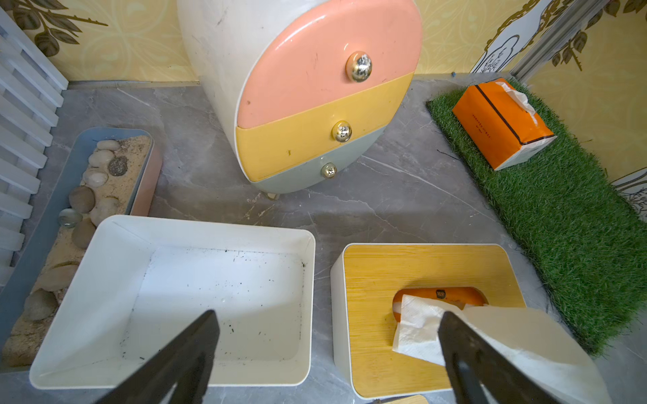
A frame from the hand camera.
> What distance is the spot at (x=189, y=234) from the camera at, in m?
0.260 meters
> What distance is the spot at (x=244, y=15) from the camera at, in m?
0.168 meters
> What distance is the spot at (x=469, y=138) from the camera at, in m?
0.477 meters
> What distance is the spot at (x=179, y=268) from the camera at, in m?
0.294 meters
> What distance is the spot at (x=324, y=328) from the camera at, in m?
0.294 meters
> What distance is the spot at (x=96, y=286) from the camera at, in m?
0.211 meters
